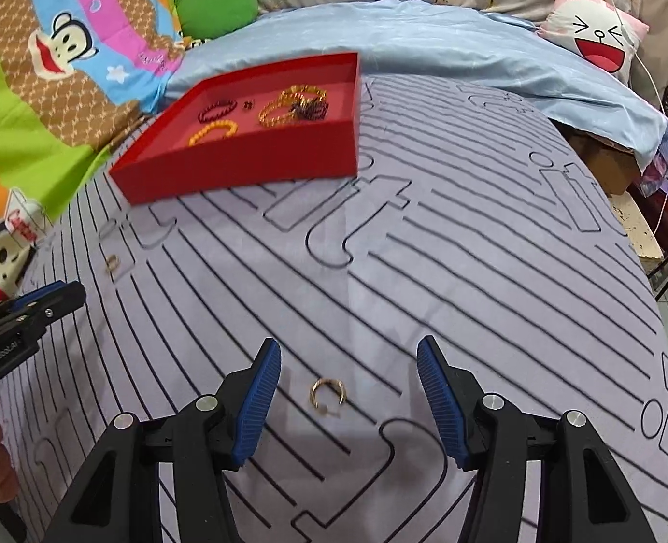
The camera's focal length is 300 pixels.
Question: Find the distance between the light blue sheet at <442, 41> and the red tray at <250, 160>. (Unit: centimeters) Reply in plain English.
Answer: The real-world distance between the light blue sheet at <442, 41> and the red tray at <250, 160> is approximately 49.3 centimeters.

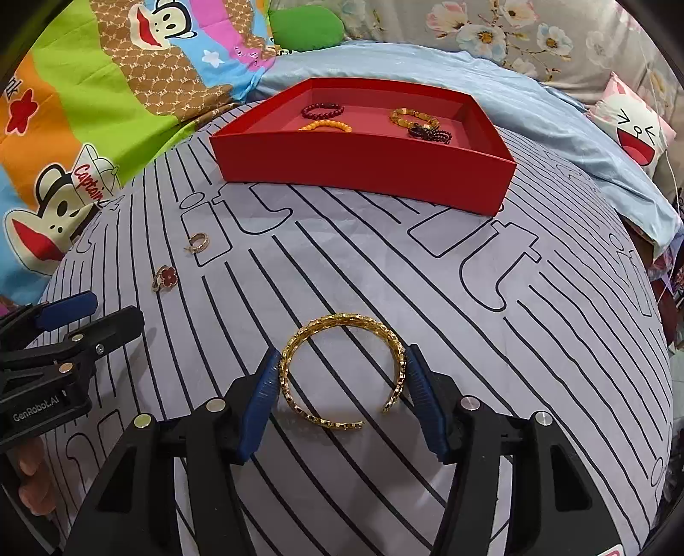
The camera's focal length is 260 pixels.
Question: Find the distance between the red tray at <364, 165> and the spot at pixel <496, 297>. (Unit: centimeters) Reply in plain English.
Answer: The real-world distance between the red tray at <364, 165> and the spot at pixel <496, 297> is approximately 12.6 centimeters.

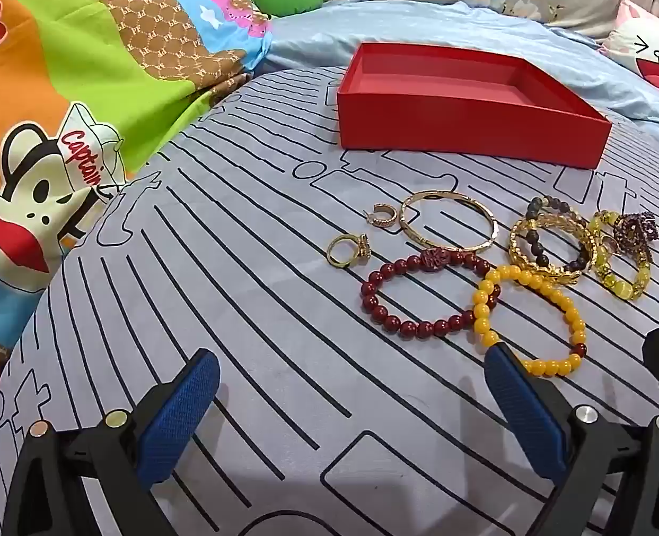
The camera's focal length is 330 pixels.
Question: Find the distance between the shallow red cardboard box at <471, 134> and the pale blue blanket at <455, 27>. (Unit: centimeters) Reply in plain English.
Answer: The real-world distance between the shallow red cardboard box at <471, 134> and the pale blue blanket at <455, 27> is approximately 62.8 centimeters.

